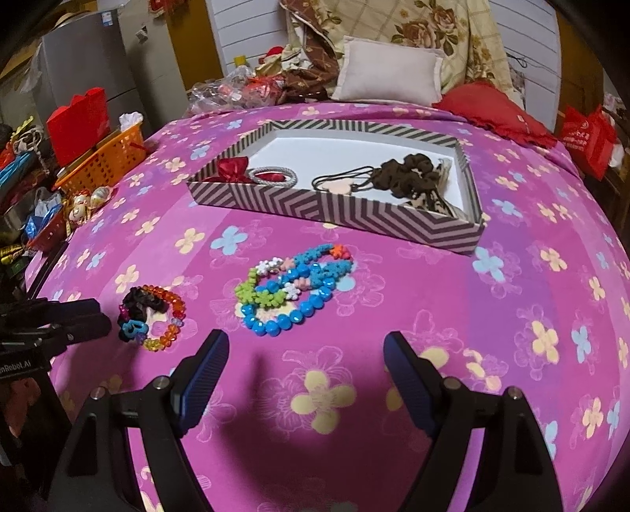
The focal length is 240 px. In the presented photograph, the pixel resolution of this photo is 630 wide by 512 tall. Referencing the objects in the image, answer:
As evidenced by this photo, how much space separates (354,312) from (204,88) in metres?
1.074

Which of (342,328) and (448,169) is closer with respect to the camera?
(342,328)

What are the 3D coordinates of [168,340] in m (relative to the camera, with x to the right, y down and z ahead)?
(-0.108, 0.057, 0.164)

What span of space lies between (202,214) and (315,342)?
214mm

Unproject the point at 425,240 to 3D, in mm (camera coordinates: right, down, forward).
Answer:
(105, -25, 189)

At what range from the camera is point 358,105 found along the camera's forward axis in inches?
20.03

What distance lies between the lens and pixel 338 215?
0.212m

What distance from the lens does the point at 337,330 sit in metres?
0.157

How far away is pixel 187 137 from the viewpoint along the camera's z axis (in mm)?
580

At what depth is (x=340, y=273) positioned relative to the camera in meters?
0.180

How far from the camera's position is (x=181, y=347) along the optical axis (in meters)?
0.163

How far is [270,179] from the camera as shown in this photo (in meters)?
0.276

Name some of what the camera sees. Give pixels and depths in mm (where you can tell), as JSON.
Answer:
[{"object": "pale pendant", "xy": [339, 183], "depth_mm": 262}, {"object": "pink bedcover", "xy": [355, 393], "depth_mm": 129}, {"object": "red shiny bow", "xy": [232, 167], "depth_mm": 291}, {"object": "brown scrunchie", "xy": [408, 166], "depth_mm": 229}, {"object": "shallow box", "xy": [334, 204], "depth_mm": 203}, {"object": "grey ring-shaped band", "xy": [276, 175]}]

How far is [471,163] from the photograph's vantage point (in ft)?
0.948

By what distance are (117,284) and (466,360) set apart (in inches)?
13.51

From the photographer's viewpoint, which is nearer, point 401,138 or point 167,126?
point 401,138

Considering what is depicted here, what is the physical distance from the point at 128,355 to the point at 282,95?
0.999 meters

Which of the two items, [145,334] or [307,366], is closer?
[307,366]
